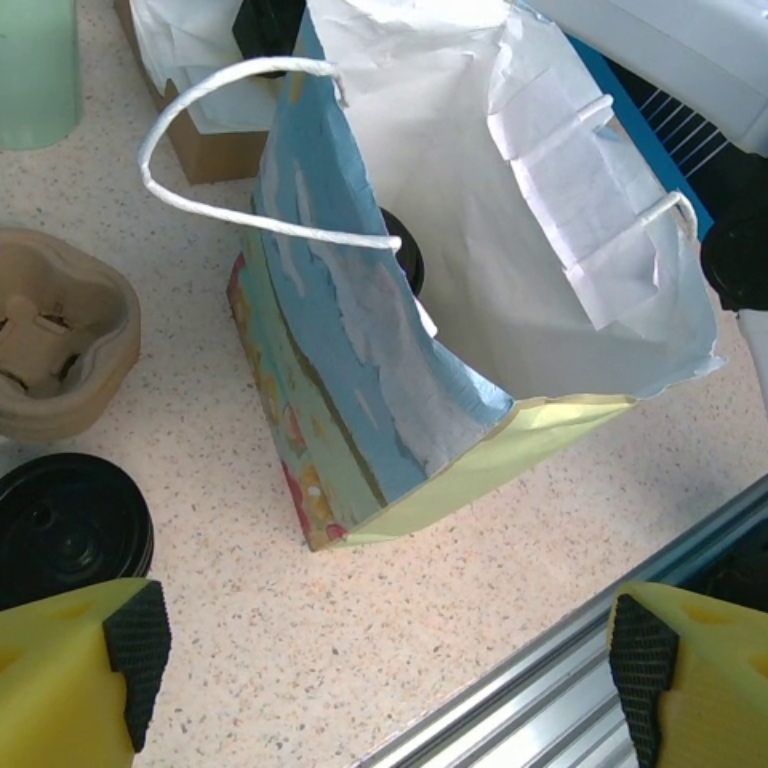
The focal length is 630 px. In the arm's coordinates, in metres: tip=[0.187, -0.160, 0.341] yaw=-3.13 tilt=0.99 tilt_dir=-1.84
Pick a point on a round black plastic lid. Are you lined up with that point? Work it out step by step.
Round black plastic lid: pixel (64, 524)
Going straight down, the gripper lands at: (172, 665)
Offset right in the picture ≈ -0.071 m
Offset up in the picture ≈ 0.069 m
Picture right, in the arm's axes = (cos(yaw), sin(yaw)) = (cos(-3.13), sin(-3.13)) = (-1.000, -0.012)
Picture up, in the arm's axes = (-sin(yaw), cos(yaw)) = (0.012, -1.000)
Move = offset right × picture right + offset up × picture up = -0.071 × (-1.000, -0.012) + 0.069 × (0.012, -1.000) = (0.072, -0.068) m
Goal = tip + move = (0.187, -0.160) + (0.072, -0.068) = (0.259, -0.228) m
Length of the move = √(0.072² + (-0.068)²) = 0.099 m
Lined up (within 0.02 m)? 0.099 ≥ 0.02, so no
